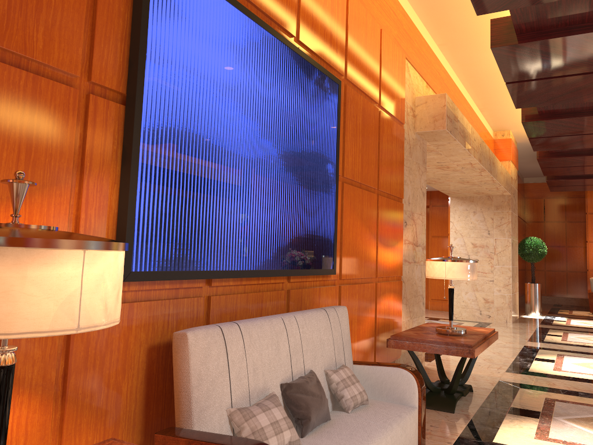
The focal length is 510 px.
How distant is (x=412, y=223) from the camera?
19.1 ft

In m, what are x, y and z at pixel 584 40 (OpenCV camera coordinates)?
(2.59, -1.46, 4.63)

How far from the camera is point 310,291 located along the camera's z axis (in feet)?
11.5

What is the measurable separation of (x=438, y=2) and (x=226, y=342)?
4.99 meters

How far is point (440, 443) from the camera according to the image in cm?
355

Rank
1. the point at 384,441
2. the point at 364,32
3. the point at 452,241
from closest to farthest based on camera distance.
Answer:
the point at 384,441
the point at 364,32
the point at 452,241

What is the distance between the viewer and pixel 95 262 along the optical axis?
3.24 ft

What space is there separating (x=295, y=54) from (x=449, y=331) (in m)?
2.76

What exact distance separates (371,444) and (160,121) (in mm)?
1811

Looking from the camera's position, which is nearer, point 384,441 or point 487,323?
point 384,441

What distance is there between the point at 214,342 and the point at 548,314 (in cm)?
1296

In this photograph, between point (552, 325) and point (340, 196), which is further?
point (552, 325)

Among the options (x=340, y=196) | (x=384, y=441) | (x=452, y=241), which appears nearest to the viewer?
(x=384, y=441)

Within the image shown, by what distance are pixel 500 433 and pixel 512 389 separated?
149cm

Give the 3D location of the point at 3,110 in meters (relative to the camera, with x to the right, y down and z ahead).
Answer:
(-0.95, -0.29, 1.65)

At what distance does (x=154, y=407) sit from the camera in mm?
2211

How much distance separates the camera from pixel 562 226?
1674cm

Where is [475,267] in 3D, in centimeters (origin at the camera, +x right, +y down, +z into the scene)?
(158, 58, 453)

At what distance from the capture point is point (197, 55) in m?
2.42

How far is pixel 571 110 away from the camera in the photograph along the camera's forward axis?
23.2ft

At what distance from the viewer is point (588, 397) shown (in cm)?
494

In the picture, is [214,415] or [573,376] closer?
[214,415]

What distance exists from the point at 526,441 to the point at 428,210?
10.3m
